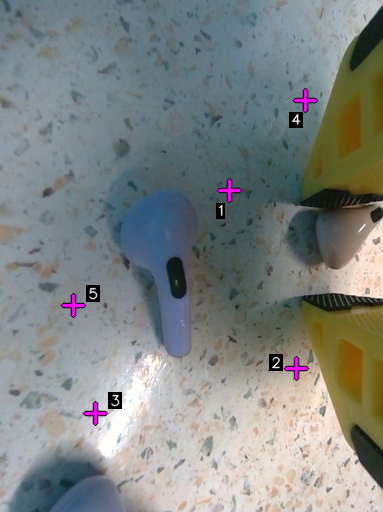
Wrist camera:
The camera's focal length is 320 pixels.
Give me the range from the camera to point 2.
89 millimetres
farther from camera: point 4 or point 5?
Point 4
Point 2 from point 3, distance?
54 millimetres
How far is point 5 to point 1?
44 millimetres
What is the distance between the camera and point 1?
78 millimetres
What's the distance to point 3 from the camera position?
64 millimetres
